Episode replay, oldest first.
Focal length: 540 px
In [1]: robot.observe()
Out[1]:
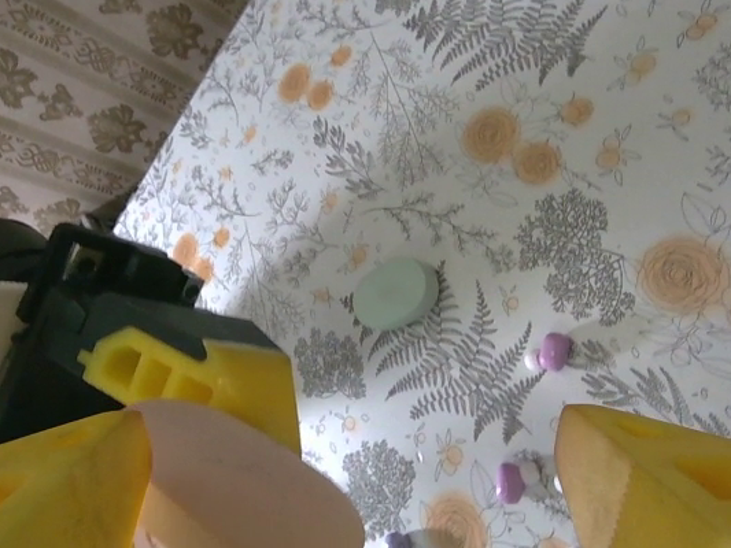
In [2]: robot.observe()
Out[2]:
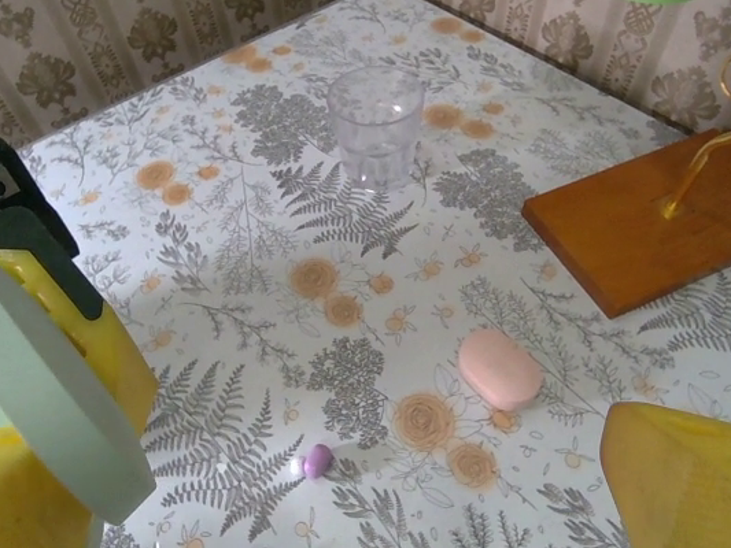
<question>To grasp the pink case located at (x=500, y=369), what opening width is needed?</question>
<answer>58mm.</answer>
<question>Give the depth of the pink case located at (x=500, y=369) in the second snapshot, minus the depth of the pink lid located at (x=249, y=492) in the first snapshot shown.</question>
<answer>258mm.</answer>
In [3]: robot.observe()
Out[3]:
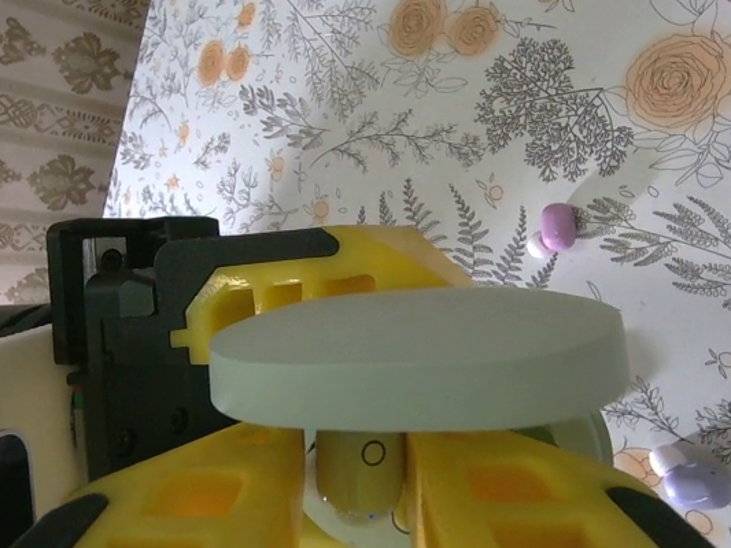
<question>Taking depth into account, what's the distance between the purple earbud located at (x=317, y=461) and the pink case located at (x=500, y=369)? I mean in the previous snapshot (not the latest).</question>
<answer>136mm.</answer>
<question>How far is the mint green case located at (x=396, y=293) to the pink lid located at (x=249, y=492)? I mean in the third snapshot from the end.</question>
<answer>253mm.</answer>
